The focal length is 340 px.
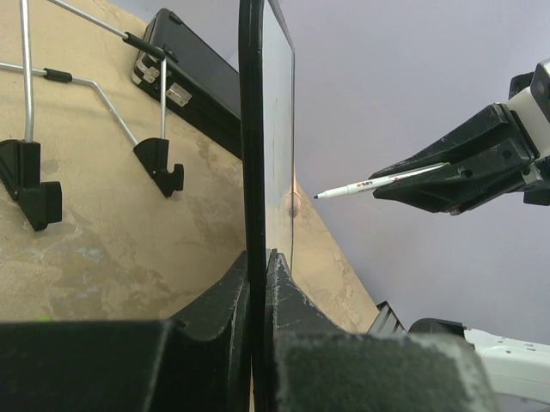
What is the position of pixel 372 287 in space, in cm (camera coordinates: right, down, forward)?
(20.6, 17.6, 75.0)

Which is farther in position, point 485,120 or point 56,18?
point 56,18

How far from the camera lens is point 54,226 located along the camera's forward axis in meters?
0.266

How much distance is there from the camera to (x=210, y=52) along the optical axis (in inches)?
24.54

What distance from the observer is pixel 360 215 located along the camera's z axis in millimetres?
753

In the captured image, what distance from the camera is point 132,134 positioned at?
16.18 inches

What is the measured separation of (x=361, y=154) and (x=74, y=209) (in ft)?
1.940

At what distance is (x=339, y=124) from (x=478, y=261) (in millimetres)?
406

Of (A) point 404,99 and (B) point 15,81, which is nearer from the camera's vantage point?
(B) point 15,81

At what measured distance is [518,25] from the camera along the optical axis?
0.594 m

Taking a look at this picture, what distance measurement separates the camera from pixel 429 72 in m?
0.668

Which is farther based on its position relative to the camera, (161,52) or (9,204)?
(161,52)

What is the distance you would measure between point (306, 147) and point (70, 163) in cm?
56.3

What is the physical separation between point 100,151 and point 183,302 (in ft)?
0.598

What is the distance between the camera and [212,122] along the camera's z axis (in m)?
0.543

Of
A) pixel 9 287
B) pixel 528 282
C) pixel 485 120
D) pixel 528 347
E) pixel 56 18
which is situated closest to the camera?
pixel 9 287

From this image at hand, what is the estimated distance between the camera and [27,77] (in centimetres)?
24.2

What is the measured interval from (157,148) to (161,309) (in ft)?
0.602

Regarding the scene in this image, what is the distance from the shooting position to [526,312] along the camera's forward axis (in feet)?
2.038

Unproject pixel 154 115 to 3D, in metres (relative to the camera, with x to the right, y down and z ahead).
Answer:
(-0.179, -0.132, 0.471)

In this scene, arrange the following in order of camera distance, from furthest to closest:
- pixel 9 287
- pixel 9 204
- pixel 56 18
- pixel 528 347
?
pixel 56 18
pixel 528 347
pixel 9 204
pixel 9 287

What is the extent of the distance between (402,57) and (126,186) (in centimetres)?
60.9

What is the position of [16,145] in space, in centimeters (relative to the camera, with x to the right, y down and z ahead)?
(-19.4, -4.7, 24.3)
